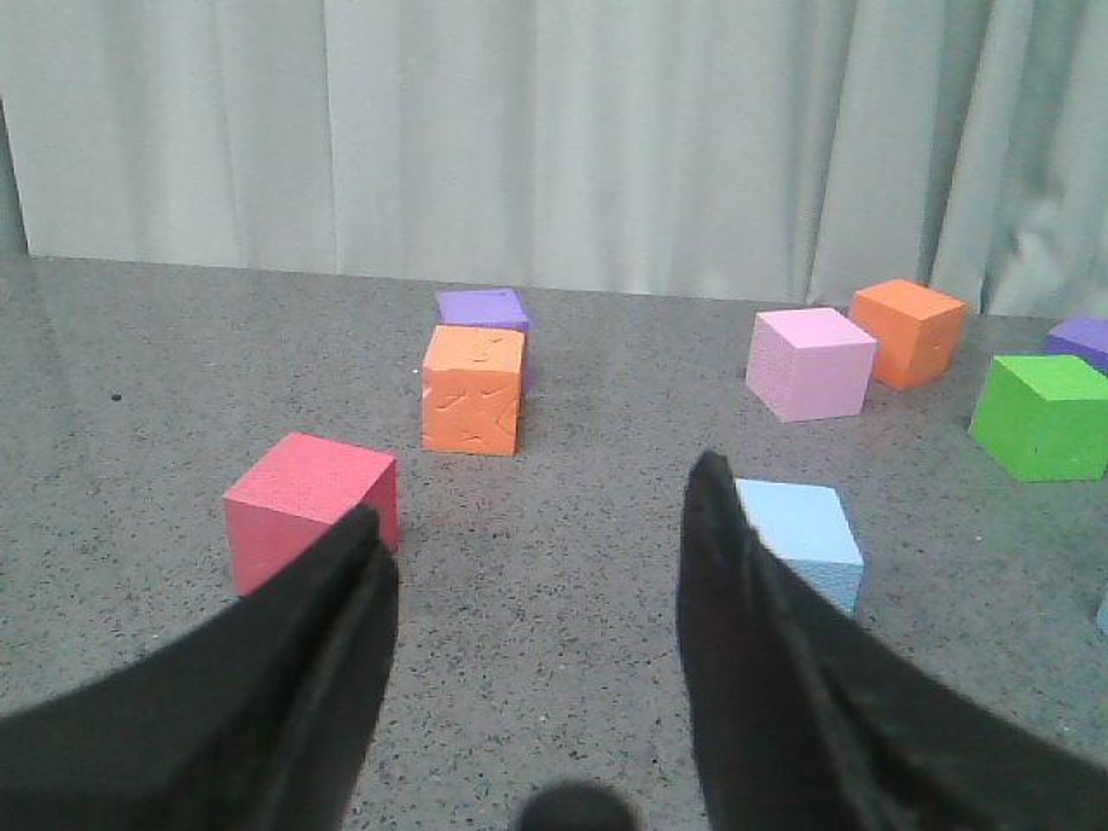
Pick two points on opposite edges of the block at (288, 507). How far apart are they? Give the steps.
Physical span ≈ 8.1 cm
Edge pixels: (228, 526), (395, 476)
Span in the image = √((395 - 228)² + (526 - 476)²) = 174 px
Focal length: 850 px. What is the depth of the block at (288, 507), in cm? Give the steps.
Distance = focal length · physical span / span in the image = 850 · 8.1 / 174 = 39.6 cm
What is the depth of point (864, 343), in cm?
58.7
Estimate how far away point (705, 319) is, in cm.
75.9
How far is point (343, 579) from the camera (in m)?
0.10
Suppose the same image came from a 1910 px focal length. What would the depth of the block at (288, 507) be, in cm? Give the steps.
Distance = focal length · physical span / span in the image = 1910 · 8.1 / 174 = 88.9 cm
